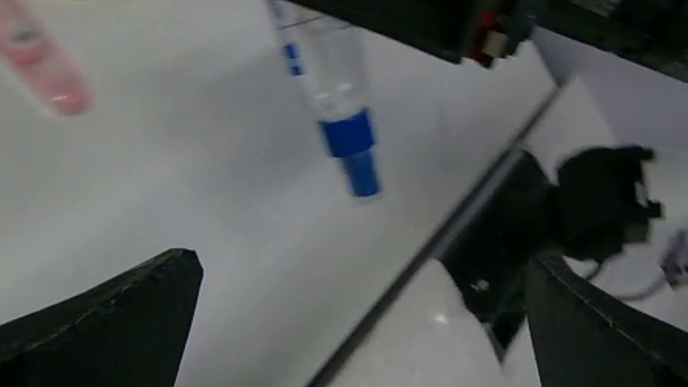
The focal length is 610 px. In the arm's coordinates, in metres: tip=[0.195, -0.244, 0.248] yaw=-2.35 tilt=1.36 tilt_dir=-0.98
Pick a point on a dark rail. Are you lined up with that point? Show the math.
Dark rail: pixel (357, 336)
Going straight down, the gripper lands at: (68, 361)
Error right in the image ≈ 0.195 m
Error up in the image ≈ 0.037 m
Image right, in the arm's axes = (cos(yaw), sin(yaw)) = (cos(-2.35), sin(-2.35)) = (-0.703, -0.711)
Image up, in the arm's axes = (-sin(yaw), cos(yaw)) = (0.711, -0.703)
Move = error right × image right + error up × image up = 0.195 × (-0.703, -0.711) + 0.037 × (0.711, -0.703) = (-0.111, -0.165) m
Goal = tip + move = (0.195, -0.244) + (-0.111, -0.165) = (0.084, -0.409) m
Distance to move = √((-0.111)² + (-0.165)²) = 0.199 m
Lined up (within 0.02 m)? 0.199 ≥ 0.02, so no
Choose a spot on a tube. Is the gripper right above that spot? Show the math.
Tube: pixel (318, 56)
Going straight down, the gripper lands at: (68, 361)
Error right in the image ≈ 0.022 m
Error up in the image ≈ 0.102 m
Image right, in the arm's axes = (cos(yaw), sin(yaw)) = (cos(-2.35), sin(-2.35)) = (-0.703, -0.711)
Image up, in the arm's axes = (-sin(yaw), cos(yaw)) = (0.711, -0.703)
Move = error right × image right + error up × image up = 0.022 × (-0.703, -0.711) + 0.102 × (0.711, -0.703) = (0.057, -0.087) m
Goal = tip + move = (0.195, -0.244) + (0.057, -0.087) = (0.252, -0.331) m
Distance to move = √(0.057² + (-0.087)²) = 0.104 m
Lined up (within 0.02 m)? 0.104 ≥ 0.02, so no
